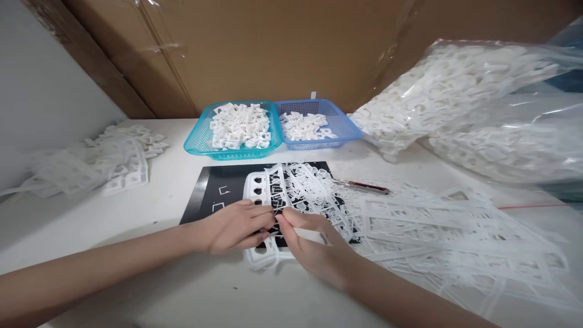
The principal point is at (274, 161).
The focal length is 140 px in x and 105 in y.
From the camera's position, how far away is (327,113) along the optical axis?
45.5 cm

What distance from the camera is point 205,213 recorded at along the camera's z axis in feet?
0.86

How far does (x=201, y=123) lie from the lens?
1.209 feet

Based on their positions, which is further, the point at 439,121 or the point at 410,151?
the point at 410,151

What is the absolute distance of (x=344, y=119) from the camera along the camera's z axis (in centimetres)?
39.1

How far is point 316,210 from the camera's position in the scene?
25.7 centimetres

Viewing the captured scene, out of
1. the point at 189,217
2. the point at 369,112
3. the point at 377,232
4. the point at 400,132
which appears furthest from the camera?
the point at 369,112

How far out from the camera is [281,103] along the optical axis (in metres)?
0.47

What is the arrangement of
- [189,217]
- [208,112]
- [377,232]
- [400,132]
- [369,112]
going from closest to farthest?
[377,232] < [189,217] < [400,132] < [369,112] < [208,112]

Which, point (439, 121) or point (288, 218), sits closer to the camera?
point (288, 218)

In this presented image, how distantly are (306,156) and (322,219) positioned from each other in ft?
0.71

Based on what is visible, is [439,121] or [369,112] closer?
[439,121]

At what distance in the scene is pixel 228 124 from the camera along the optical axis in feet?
1.33

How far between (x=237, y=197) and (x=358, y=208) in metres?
0.23

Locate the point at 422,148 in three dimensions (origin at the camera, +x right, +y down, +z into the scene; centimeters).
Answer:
(38.2, -4.5, 36.6)

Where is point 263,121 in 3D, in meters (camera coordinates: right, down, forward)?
(-0.030, -0.152, 0.414)

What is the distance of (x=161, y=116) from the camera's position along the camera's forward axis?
0.51 metres

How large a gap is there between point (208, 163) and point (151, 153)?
157 mm

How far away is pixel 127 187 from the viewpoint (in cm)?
30.7

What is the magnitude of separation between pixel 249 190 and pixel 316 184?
0.446 ft

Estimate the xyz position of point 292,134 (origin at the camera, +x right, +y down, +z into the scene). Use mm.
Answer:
(49, -94, 378)

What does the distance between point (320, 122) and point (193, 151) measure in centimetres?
36.9

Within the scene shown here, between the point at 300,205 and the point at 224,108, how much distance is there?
1.351 ft
